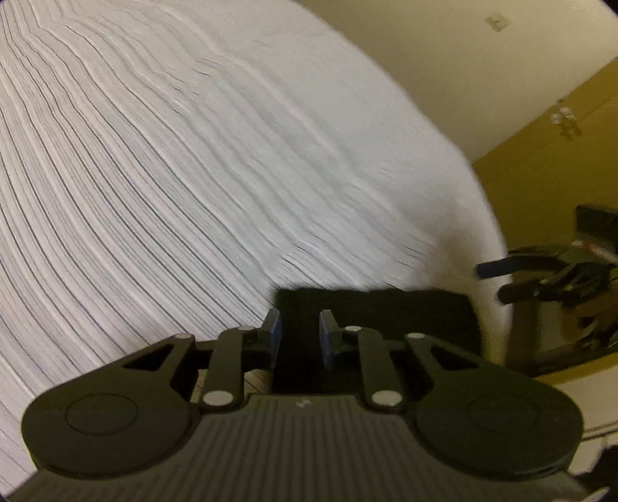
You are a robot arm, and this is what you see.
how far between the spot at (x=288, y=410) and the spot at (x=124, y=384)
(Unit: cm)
4.6
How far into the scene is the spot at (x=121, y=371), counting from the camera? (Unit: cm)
6.6
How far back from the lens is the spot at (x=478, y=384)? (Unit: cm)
6.5
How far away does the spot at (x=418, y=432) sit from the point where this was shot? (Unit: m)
0.053
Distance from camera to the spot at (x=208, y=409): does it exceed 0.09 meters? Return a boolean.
false
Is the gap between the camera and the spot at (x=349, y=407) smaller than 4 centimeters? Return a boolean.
false
